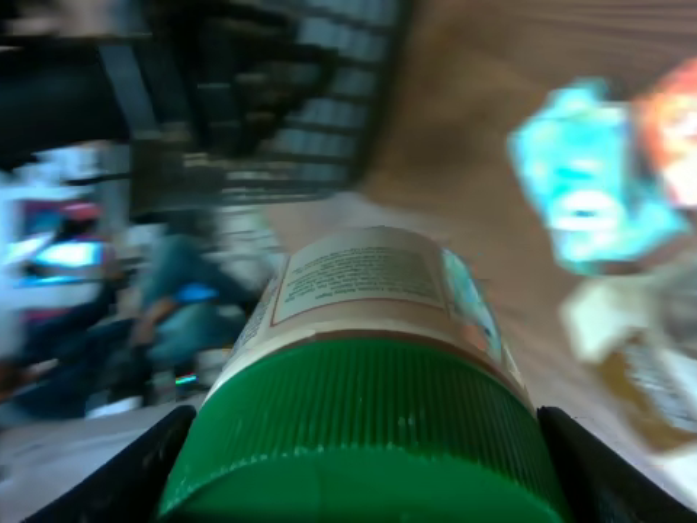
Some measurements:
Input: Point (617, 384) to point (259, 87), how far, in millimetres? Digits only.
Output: 279
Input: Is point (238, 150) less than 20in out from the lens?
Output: Yes.
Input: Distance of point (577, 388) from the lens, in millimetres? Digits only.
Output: 339
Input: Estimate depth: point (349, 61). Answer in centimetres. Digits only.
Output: 47.8
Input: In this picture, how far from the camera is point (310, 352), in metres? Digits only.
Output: 0.077
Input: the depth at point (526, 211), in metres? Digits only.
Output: 0.381
